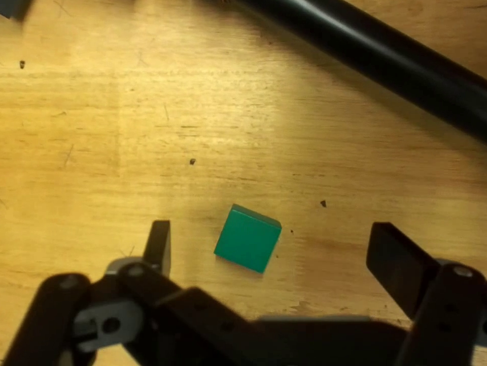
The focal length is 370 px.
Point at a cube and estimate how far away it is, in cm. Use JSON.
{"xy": [251, 232], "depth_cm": 22.4}
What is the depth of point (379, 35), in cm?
19.4
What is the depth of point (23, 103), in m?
0.26
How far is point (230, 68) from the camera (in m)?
0.24
